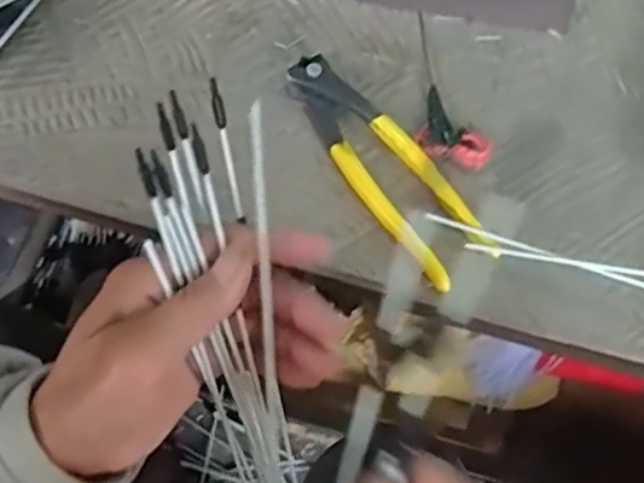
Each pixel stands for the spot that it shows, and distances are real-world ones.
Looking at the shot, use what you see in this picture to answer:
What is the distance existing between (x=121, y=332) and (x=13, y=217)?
1110 millimetres

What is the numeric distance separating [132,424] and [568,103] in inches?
13.13

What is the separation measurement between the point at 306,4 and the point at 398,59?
7.2 cm

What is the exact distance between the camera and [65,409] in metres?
0.268

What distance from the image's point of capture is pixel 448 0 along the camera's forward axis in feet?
1.579

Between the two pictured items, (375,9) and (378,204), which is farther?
(375,9)

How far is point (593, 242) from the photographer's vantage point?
42.0 cm

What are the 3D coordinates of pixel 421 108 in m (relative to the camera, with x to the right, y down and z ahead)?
(0.061, -0.082, 0.450)

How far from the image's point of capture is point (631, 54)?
1.557 feet

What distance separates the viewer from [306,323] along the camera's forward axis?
29.9cm

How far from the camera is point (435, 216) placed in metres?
0.408

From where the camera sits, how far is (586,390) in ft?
3.798

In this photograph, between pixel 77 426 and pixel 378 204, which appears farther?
pixel 378 204

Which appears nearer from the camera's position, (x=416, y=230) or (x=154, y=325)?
(x=154, y=325)

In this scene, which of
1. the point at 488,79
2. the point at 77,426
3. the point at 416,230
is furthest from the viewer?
the point at 488,79

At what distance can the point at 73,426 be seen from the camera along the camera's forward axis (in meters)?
0.268

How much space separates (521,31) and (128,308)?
331 mm

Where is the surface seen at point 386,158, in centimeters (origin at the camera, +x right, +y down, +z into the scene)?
(3.8, -4.8, 42.6)

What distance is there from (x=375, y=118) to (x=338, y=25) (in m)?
0.083

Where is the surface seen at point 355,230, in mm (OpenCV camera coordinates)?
(19, -6, 411)

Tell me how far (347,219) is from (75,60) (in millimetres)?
197

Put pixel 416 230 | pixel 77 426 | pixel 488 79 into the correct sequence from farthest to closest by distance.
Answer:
pixel 488 79, pixel 416 230, pixel 77 426

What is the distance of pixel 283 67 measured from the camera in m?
0.452
